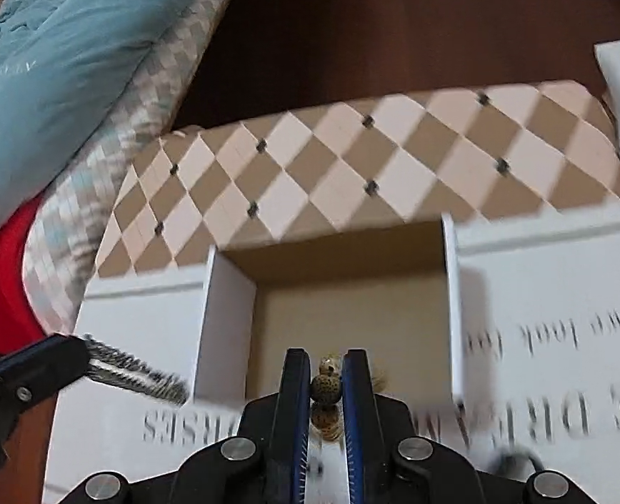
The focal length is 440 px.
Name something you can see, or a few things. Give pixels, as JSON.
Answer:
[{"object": "wooden bead bracelet", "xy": [326, 392]}, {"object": "chain", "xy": [133, 372]}]

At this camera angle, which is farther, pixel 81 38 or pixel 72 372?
pixel 81 38

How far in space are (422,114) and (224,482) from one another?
411 millimetres

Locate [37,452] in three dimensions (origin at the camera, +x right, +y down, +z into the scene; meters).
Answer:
(-0.764, 0.556, 0.964)

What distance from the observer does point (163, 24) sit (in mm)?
660

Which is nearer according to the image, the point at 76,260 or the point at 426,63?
the point at 76,260

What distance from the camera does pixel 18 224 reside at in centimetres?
51.8

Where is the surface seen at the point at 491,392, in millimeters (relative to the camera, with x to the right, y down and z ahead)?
(127, 100, 282)

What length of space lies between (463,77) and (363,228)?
36.00 inches

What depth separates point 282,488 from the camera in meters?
0.071

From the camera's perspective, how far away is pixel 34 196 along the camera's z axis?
1.782 feet

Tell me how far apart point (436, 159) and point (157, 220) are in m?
0.314

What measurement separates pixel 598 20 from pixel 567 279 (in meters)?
1.151

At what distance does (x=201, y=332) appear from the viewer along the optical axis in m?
0.307

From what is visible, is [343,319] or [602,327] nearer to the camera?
[602,327]

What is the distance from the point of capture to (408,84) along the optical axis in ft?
3.527

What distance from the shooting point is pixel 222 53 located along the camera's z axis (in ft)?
4.811

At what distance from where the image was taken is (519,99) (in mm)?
382
